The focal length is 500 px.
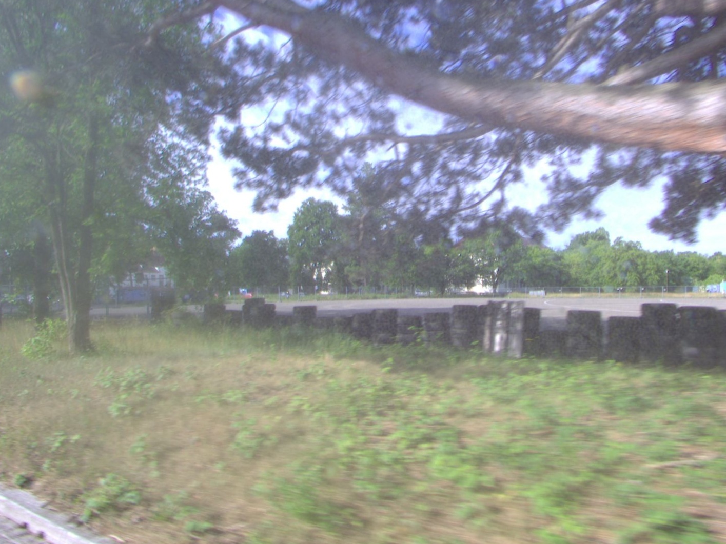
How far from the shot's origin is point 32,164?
11.2m

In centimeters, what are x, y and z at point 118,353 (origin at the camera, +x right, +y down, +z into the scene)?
(-459, 148, 993)

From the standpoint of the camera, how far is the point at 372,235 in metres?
10.5

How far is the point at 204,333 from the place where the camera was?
13.1 metres

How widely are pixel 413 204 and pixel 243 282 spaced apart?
7.53 metres

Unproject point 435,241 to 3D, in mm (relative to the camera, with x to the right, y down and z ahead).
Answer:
(1328, -527, 9074)

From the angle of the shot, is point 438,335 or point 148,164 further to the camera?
point 438,335

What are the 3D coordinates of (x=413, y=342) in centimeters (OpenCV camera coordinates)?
(117, 156, 1140)

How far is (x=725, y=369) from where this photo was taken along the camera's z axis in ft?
23.3

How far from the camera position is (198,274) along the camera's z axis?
48.4 ft

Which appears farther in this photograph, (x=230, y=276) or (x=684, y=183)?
(x=230, y=276)

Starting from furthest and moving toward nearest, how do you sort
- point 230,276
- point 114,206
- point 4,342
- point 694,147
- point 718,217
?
point 230,276 > point 4,342 > point 114,206 > point 718,217 > point 694,147

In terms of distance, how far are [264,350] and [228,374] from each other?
134 inches

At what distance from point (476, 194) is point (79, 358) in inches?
298

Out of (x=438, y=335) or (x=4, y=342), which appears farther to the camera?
(x=4, y=342)

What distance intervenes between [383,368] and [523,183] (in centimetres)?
530

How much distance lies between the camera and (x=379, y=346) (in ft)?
38.5

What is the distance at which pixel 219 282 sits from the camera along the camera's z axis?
15.2 m

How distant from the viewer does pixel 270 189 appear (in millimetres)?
10396

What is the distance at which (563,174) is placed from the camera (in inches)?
406

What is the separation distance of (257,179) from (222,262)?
4.81 meters

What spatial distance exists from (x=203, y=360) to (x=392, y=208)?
4290 mm

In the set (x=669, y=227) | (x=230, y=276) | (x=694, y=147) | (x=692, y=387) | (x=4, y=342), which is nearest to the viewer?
(x=694, y=147)
